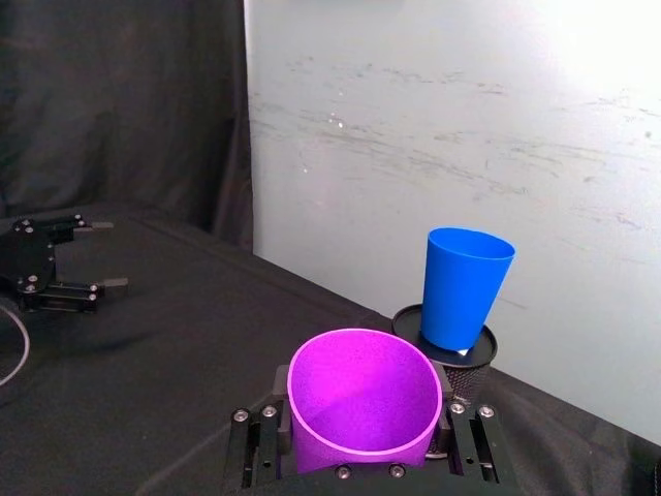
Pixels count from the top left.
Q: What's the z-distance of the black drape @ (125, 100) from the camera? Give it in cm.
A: Approximately 74.8 cm.
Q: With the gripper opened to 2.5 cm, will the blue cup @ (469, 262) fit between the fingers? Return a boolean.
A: False
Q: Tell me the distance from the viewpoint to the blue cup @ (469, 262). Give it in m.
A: Approximately 0.274 m.
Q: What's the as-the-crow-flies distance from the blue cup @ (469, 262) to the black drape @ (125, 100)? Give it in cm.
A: Approximately 72.7 cm.
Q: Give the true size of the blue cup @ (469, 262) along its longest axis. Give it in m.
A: Approximately 0.098 m.
